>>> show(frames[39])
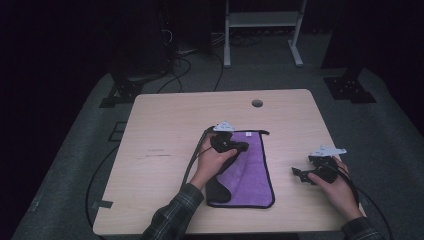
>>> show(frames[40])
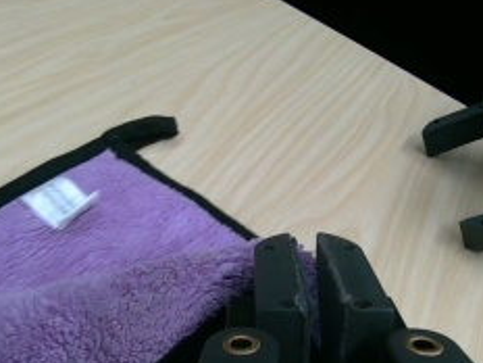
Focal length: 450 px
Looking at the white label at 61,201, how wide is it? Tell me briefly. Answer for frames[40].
It's about 2.2 centimetres across.

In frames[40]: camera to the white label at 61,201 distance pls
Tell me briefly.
Somewhere near 18.6 centimetres.

